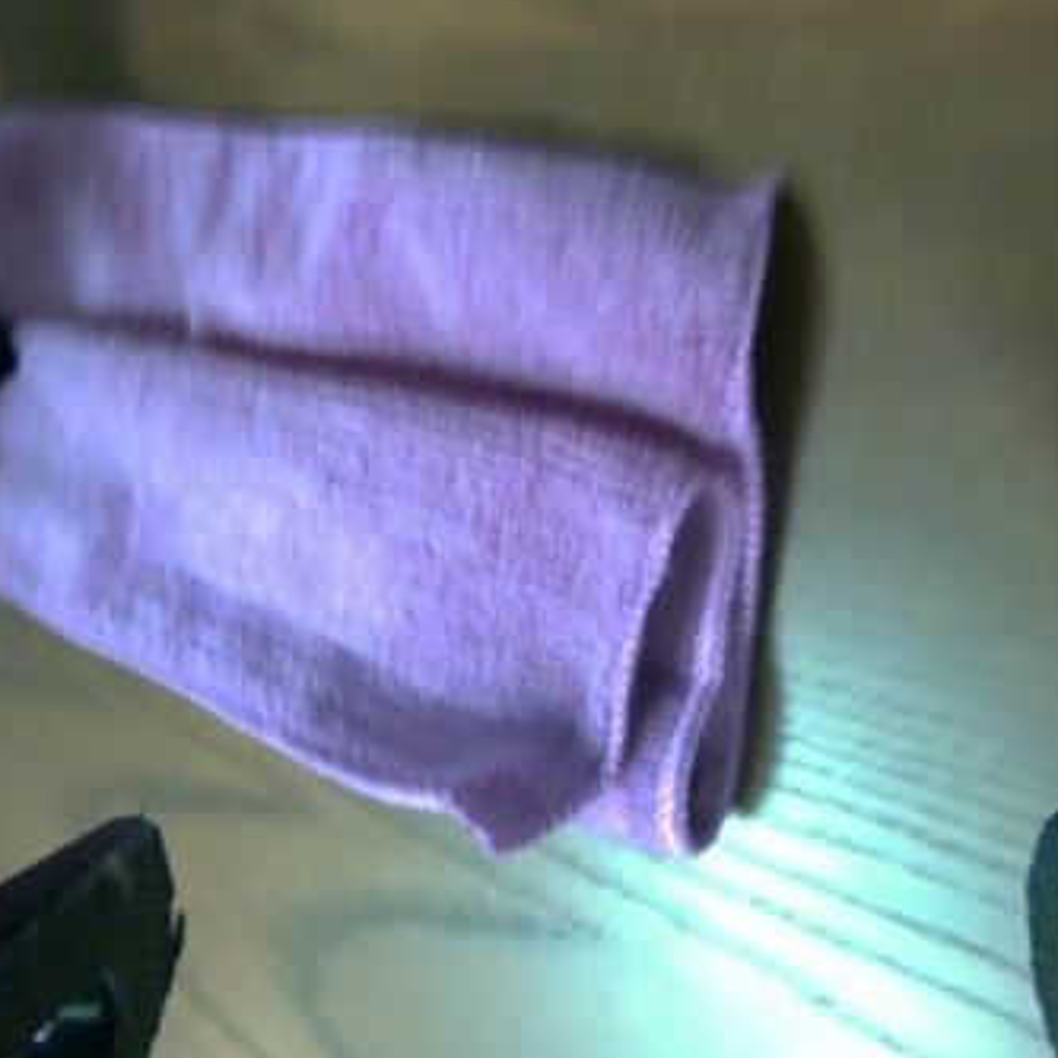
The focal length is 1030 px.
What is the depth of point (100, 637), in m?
0.27
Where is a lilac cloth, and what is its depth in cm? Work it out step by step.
Pixel: (354, 471)
Edges: (254, 731), (340, 127)
Apparent span = √((340 - 254)² + (731 - 127)²) = 610 px
Actual span ≈ 13.4 cm
Distance from the camera = focal length · actual span / apparent span = 1030 · 13.4 / 610 = 22.6 cm
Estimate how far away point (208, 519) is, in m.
0.25
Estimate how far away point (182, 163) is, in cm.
26.0
